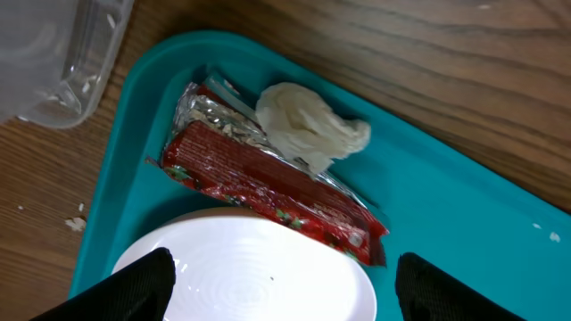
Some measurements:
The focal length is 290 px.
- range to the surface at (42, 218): 0.197 m
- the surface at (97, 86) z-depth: 0.149 m
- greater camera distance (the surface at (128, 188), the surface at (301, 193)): the surface at (128, 188)
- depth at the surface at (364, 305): 0.206 m
